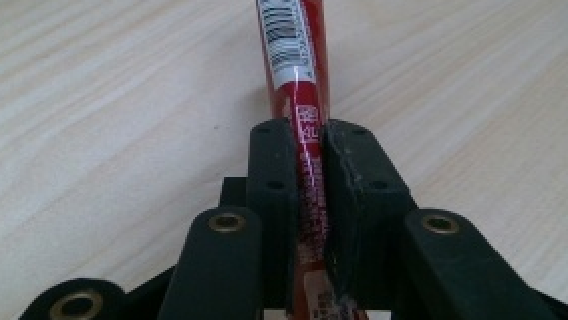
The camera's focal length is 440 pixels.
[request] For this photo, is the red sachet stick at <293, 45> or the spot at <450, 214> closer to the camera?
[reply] Looks like the spot at <450, 214>.
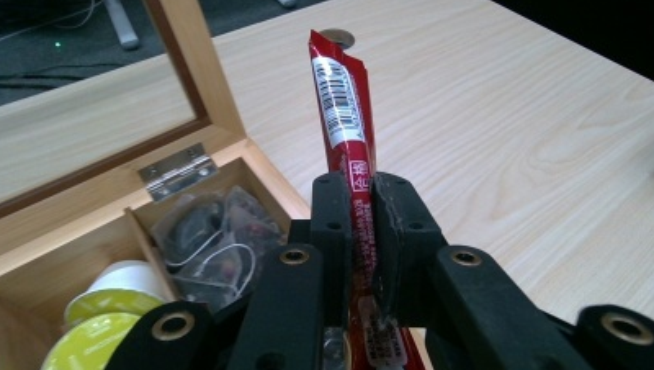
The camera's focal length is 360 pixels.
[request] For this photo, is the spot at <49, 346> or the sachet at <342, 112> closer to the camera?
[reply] Looks like the sachet at <342, 112>.
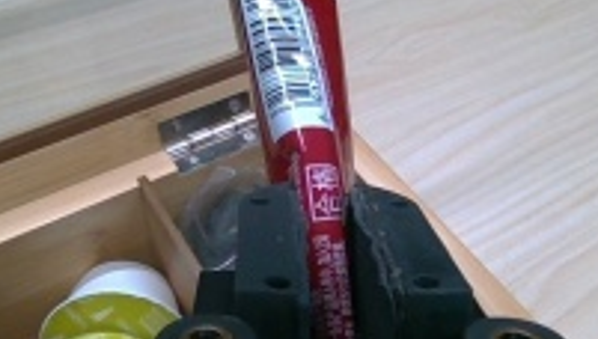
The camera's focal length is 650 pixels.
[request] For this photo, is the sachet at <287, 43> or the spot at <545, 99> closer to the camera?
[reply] Looks like the sachet at <287, 43>.
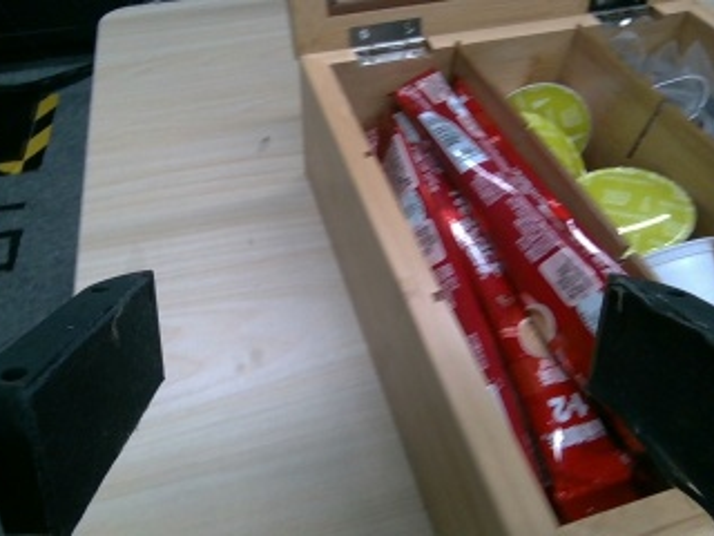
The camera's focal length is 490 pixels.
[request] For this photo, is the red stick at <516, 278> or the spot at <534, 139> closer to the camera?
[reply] Looks like the red stick at <516, 278>.
